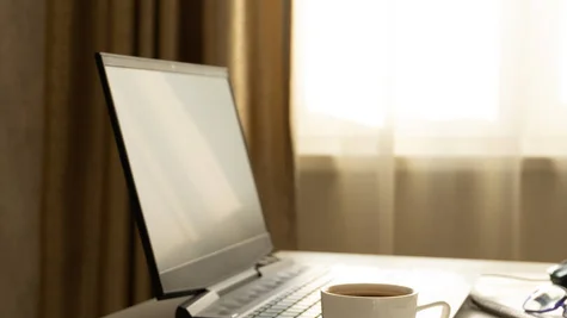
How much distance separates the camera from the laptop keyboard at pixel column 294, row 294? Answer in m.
Estimated at 1.663 m.
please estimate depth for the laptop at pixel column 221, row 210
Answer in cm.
Its depth is about 179.1 cm.
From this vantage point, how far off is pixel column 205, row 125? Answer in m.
Pixel column 205, row 125 sits about 1.803 m away.
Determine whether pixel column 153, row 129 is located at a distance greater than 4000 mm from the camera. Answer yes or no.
no
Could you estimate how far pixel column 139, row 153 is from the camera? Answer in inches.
The camera is 60.9 in from pixel column 139, row 153.
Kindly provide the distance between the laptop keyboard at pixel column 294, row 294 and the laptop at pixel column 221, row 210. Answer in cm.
I get 18.6 cm.
